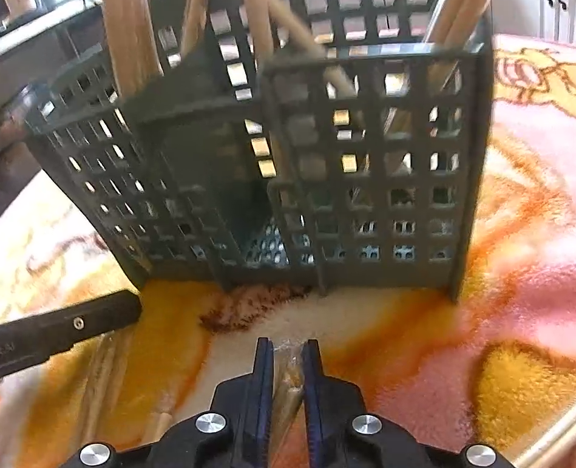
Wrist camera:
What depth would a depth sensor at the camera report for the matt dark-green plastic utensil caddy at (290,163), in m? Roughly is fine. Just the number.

0.12

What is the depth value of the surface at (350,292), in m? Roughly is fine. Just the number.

0.16

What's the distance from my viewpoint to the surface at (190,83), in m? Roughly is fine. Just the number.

0.15

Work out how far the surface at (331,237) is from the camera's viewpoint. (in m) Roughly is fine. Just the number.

0.14

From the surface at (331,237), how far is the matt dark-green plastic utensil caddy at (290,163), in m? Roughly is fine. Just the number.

0.04

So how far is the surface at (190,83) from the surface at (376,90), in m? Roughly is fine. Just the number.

0.09

